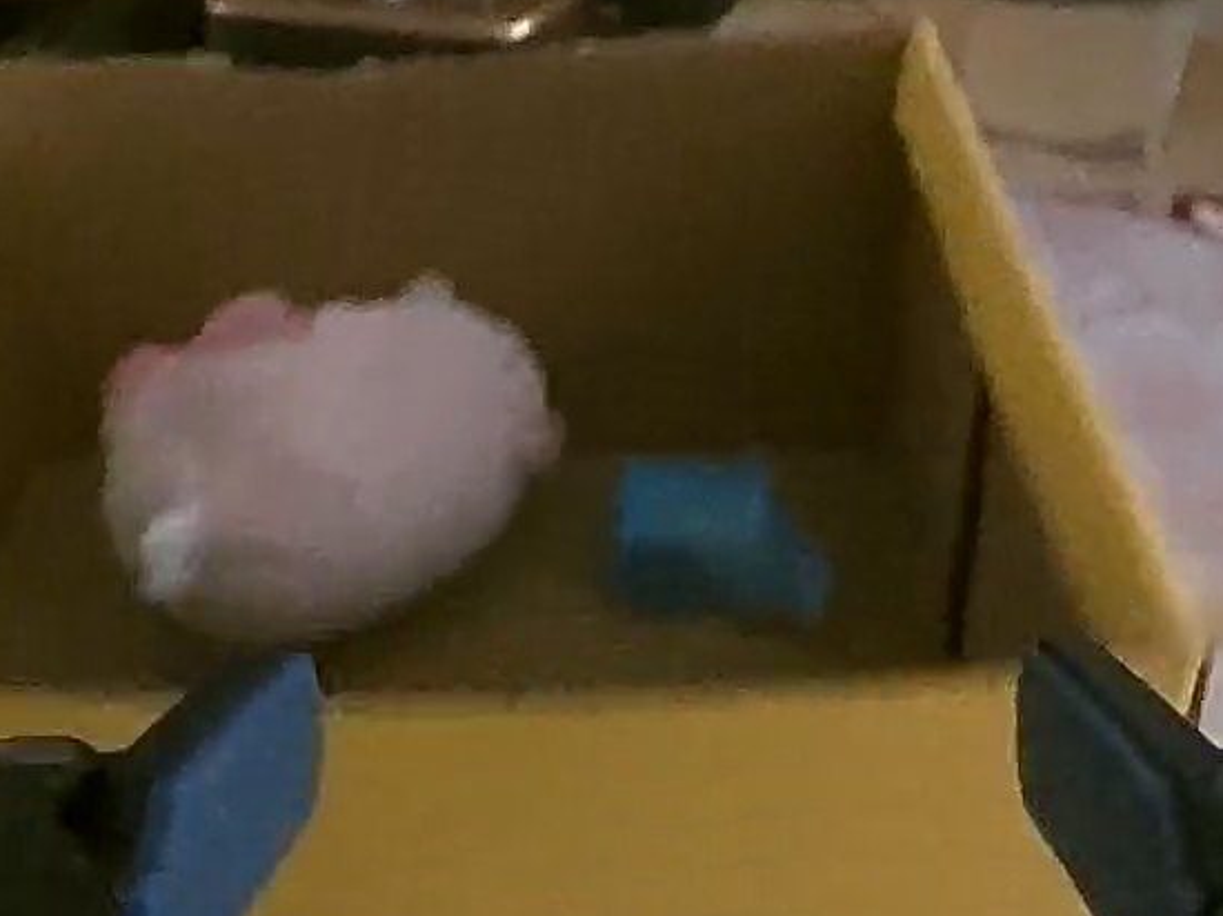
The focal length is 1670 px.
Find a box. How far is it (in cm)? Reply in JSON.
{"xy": [612, 868], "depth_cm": 20.2}
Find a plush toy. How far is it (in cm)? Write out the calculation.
Location: (303, 465)
Opposite edges: (276, 299), (378, 619)
Apparent span = √((378 − 276)² + (619 − 299)²) = 336 px
True span ≈ 6.7 cm
Depth = focal length × true span / apparent span = 1670 × 6.7 / 336 = 33.3 cm
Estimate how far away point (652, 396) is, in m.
0.408
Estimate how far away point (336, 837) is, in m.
0.197
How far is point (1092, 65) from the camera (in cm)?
60.5
